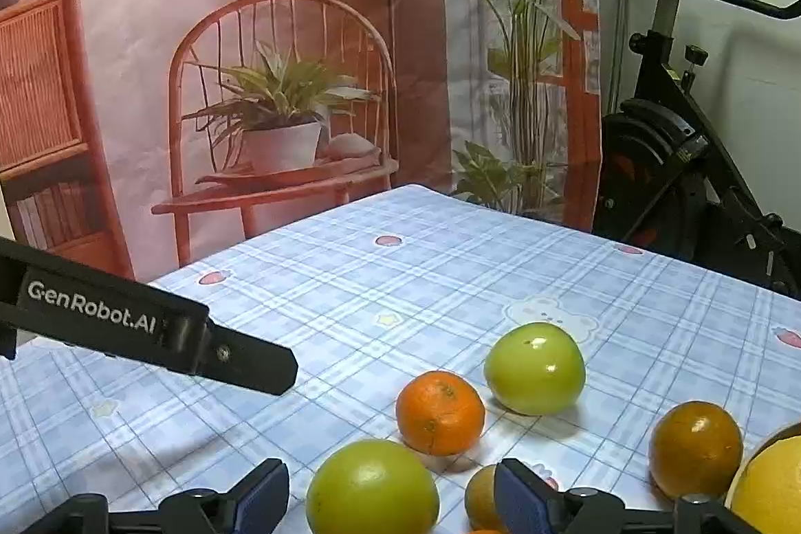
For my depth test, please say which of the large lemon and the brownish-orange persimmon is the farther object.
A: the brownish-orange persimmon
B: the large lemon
A
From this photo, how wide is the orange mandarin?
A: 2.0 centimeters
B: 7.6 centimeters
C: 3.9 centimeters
C
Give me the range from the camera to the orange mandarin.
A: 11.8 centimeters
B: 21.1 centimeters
B
